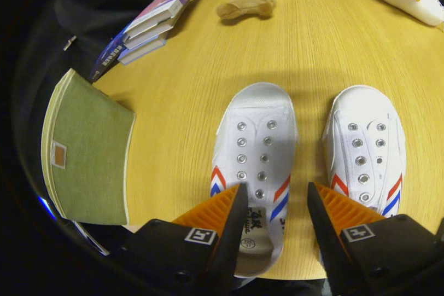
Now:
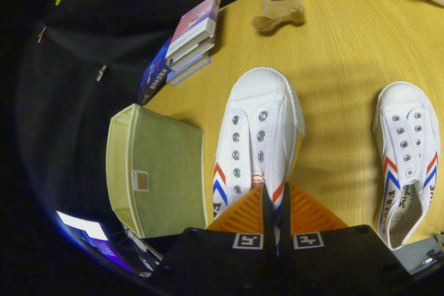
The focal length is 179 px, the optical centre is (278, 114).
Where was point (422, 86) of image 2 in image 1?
[389, 97]
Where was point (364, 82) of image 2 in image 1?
[320, 83]
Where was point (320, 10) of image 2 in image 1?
[292, 8]
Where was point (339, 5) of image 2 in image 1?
[314, 7]
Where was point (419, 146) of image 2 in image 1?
[380, 165]
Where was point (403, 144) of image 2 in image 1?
[360, 160]
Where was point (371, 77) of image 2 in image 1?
[329, 80]
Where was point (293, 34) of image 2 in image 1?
[256, 26]
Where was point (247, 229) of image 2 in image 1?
on the gripper
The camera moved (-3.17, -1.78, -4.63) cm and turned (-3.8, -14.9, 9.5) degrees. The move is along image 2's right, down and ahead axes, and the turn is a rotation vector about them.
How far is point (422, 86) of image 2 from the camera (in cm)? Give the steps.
Match in image 1: (389, 97)
Lens distortion: too large to triangulate
Depth ≈ 21.0 cm
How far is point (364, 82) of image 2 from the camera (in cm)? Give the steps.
Match in image 1: (320, 83)
Lens distortion: too large to triangulate
Depth ≈ 25.6 cm
